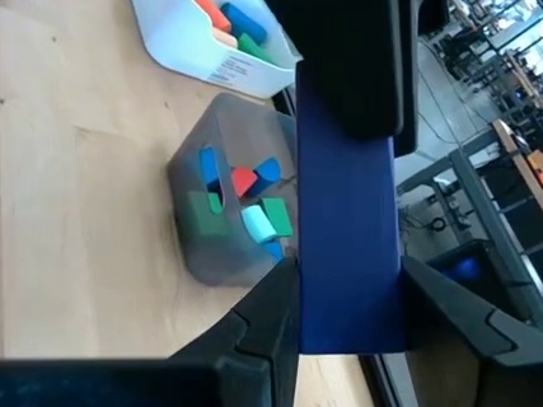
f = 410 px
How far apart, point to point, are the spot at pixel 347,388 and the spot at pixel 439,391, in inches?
13.5
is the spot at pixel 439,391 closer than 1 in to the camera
Nope
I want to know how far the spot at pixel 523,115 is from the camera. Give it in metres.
3.919
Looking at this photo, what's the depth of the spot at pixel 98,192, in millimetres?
306
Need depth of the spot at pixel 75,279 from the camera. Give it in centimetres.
26.5
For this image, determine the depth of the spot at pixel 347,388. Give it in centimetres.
38.1
